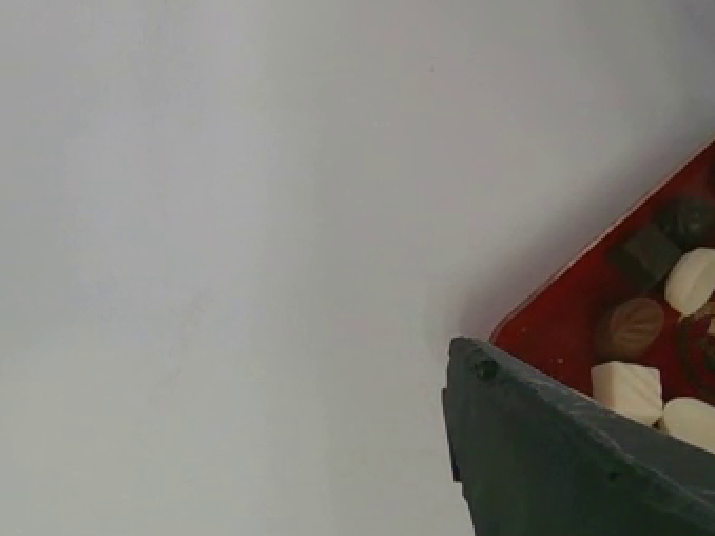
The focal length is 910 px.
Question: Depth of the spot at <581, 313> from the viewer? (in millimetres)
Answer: 457 mm

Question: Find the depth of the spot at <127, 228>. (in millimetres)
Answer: 408 mm

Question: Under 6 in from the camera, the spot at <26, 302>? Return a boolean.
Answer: false

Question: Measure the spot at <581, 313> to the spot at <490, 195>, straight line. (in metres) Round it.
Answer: 0.07 m

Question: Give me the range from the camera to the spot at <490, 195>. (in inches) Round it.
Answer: 19 in

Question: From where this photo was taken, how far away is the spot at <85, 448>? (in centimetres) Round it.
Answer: 37 cm

